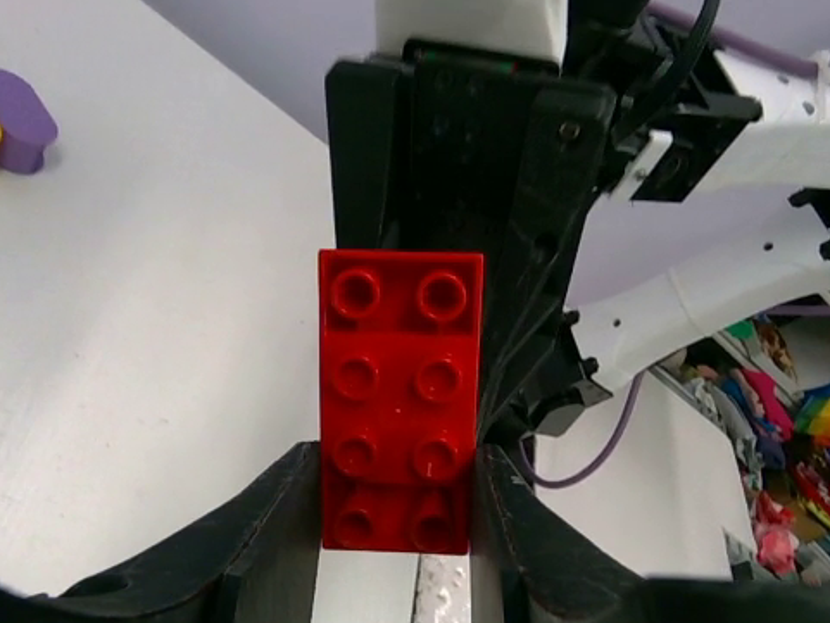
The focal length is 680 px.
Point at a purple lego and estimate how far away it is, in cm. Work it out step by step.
Position in the image: (28, 126)
Edge pixels: (6, 72), (32, 172)
Size in pixels = sqrt((32 - 6)^2 + (172 - 72)^2) = 103 px
Actual size ≈ 6.7 cm
Distance from the camera = focal length * actual size / size in pixels = 680 * 6.7 / 103 = 44.2 cm
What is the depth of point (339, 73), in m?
0.197
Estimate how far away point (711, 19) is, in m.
0.274
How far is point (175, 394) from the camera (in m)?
0.456
